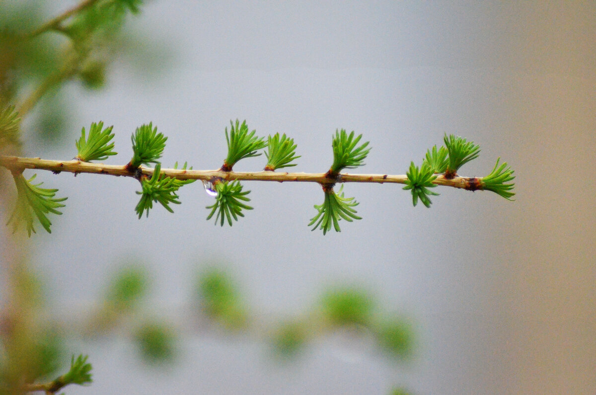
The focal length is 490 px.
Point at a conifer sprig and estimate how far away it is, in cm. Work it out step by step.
Pixel: (33, 204)
Opposite edges: (30, 236), (33, 174)
Span in the image = √((33 − 30)² + (236 − 174)²) = 62 px
Physical span ≈ 1.5 cm
Distance = focal length × physical span / span in the image = 490 × 1.5 / 62 = 11.9 cm
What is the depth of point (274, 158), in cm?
13.4
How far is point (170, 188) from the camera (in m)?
0.119
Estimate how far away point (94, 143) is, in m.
0.125
